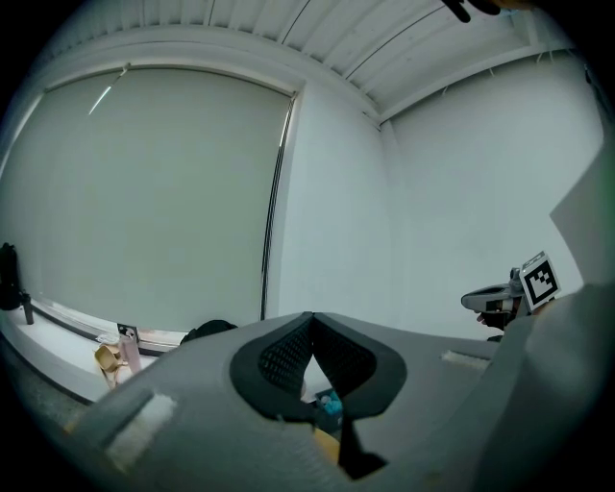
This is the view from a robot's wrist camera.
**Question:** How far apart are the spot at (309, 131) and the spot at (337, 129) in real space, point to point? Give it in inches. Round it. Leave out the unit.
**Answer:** 12

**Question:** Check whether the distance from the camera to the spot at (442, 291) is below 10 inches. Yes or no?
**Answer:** no

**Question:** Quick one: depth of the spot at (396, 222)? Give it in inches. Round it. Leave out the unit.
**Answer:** 47

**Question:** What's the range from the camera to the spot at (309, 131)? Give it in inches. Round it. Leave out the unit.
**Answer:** 32

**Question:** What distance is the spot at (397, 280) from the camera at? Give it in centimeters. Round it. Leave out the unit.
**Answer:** 114

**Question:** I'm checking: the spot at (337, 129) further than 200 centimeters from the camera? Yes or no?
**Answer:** no

